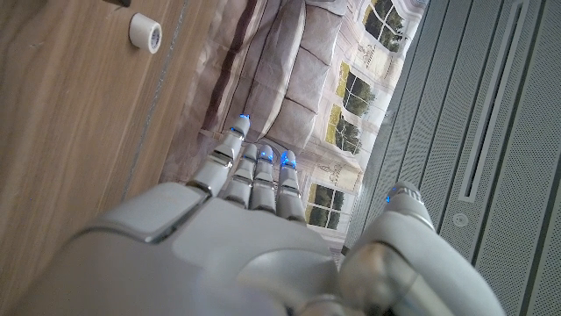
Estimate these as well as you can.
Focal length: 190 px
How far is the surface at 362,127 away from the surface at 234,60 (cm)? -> Around 61.9 cm.
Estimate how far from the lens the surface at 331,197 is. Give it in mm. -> It's roughly 890 mm from the lens.
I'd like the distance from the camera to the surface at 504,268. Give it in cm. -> About 93.1 cm.
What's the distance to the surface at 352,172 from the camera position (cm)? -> 91.3 cm.
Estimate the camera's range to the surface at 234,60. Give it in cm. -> About 68.3 cm from the camera.
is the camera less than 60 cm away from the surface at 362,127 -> No.
